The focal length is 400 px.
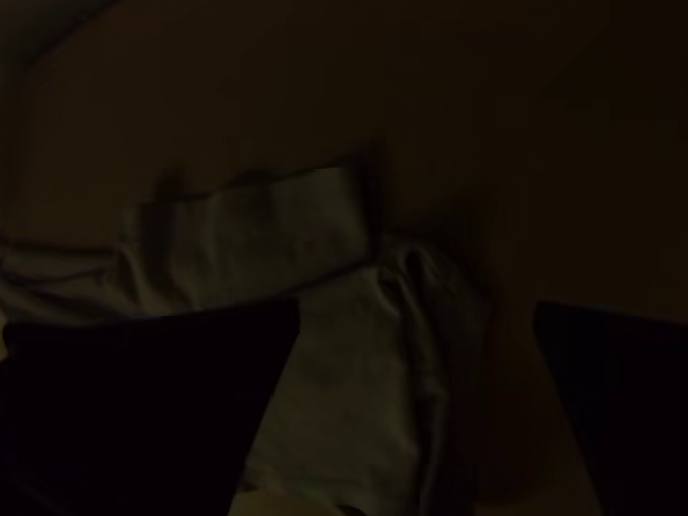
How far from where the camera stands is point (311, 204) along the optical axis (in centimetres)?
21.1

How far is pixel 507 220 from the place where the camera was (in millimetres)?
181

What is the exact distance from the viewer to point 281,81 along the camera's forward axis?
0.684 feet

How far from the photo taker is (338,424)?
22.4 centimetres

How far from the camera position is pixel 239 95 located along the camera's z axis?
218 millimetres

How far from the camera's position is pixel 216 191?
23.2cm

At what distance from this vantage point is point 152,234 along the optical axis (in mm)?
247

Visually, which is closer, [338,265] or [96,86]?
[338,265]

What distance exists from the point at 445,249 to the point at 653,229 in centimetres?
11.1

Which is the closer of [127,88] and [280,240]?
[280,240]

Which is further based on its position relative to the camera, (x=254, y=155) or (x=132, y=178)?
(x=132, y=178)

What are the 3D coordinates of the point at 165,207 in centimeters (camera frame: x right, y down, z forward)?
(-12.0, -3.0, 24.6)

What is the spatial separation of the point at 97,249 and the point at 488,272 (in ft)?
0.96

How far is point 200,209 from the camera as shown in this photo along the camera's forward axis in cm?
23.7

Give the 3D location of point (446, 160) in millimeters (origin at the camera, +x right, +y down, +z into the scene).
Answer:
(50, -48, 186)

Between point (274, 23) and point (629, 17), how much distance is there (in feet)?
0.67

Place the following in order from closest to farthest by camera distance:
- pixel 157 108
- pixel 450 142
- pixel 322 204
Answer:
pixel 450 142, pixel 322 204, pixel 157 108

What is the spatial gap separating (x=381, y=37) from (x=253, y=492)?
32.5cm

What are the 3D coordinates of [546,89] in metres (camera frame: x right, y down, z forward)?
(0.097, -0.082, 0.163)

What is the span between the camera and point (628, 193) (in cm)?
15.8

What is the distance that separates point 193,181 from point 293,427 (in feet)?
0.54

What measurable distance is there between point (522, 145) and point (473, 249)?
0.06 metres

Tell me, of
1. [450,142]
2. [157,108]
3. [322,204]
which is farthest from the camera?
[157,108]
